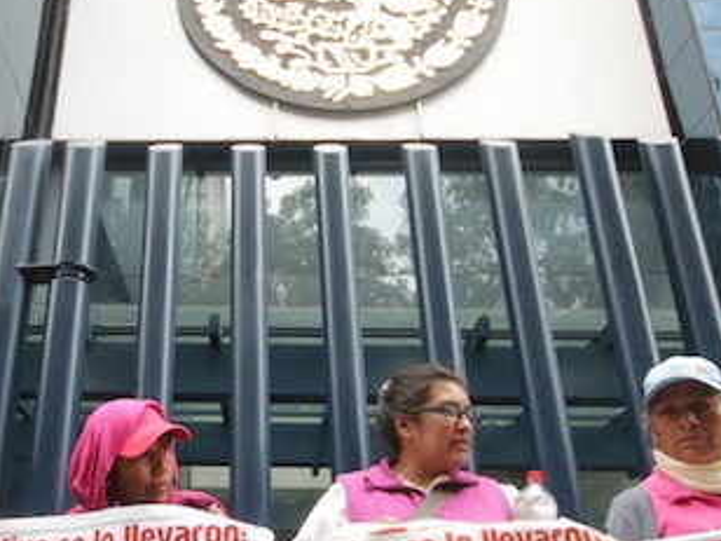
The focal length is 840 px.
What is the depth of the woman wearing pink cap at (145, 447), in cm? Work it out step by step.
Opposite edges: (70, 508), (226, 508)
Real size ≈ 38.7 cm
Apparent size = 226 - 70 = 156 px
Distance = focal length × real size / apparent size = 840 × 38.7 / 156 = 208.4 cm
